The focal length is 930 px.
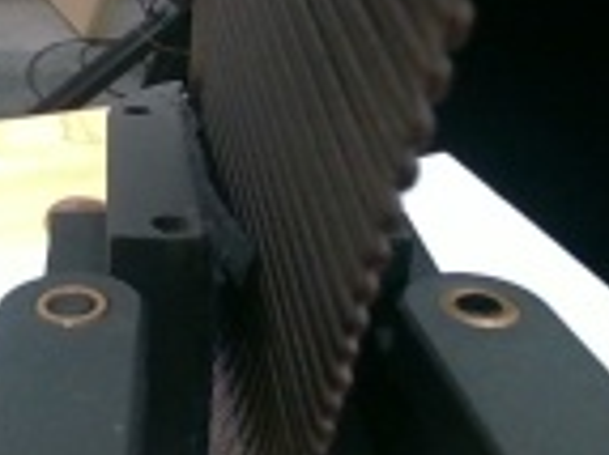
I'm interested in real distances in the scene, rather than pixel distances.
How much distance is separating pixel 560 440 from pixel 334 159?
0.024 meters

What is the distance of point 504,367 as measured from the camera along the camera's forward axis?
2.86 inches

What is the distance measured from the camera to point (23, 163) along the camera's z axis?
1.382 feet

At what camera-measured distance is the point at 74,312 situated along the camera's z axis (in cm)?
7.7

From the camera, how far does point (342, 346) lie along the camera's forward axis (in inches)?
2.76

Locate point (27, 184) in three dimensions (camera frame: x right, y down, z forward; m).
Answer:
(-0.127, -0.019, 0.411)

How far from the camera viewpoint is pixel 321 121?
0.072 m

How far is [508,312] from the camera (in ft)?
0.263

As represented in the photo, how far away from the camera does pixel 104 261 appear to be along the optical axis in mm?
91

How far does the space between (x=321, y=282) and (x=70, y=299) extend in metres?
0.021

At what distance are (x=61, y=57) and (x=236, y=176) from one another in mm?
1762

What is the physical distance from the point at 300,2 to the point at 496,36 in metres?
1.228

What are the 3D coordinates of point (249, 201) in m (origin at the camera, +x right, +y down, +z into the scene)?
(-0.006, -0.003, 0.096)

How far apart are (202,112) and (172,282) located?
0.044 m

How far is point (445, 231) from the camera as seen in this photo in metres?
0.504

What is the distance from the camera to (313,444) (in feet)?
0.252

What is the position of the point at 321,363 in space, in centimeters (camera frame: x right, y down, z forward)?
(0.1, 1.0, 7.4)
